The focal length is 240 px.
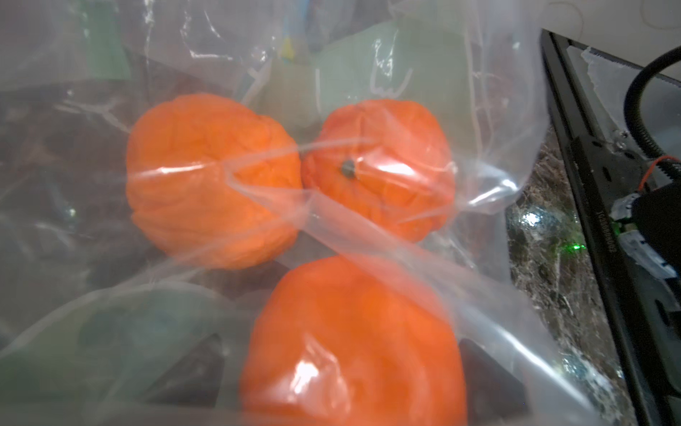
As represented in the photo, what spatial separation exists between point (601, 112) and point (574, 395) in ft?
0.976

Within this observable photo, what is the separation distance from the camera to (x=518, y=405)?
6.3 cm

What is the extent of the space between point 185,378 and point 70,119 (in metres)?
0.167

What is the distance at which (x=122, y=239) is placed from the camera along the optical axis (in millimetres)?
121

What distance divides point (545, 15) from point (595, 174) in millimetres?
272

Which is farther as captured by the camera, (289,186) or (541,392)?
(541,392)

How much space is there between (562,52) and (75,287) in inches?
20.96

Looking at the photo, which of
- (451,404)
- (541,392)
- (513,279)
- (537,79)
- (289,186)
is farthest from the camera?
(537,79)

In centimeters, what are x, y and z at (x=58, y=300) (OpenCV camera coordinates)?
(-12.6, 3.6, 10.5)

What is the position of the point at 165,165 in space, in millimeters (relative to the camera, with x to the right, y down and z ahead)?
(-70, -18, 96)

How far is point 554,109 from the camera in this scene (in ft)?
0.875

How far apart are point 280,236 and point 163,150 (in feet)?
0.190

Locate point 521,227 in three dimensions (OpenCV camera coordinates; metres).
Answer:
(0.137, 0.010, 0.185)

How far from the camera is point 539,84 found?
0.276 meters

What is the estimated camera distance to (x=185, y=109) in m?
0.106

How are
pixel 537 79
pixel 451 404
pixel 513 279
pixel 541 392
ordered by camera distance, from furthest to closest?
pixel 537 79, pixel 513 279, pixel 541 392, pixel 451 404

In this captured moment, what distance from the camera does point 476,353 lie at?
3.26 inches

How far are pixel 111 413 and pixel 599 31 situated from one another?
60.8 cm

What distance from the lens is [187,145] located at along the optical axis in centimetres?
9.9

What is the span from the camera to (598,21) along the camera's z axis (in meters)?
0.339

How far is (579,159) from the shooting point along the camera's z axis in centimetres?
22.9

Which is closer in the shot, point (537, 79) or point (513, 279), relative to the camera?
point (513, 279)

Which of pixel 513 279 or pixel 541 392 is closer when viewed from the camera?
pixel 541 392
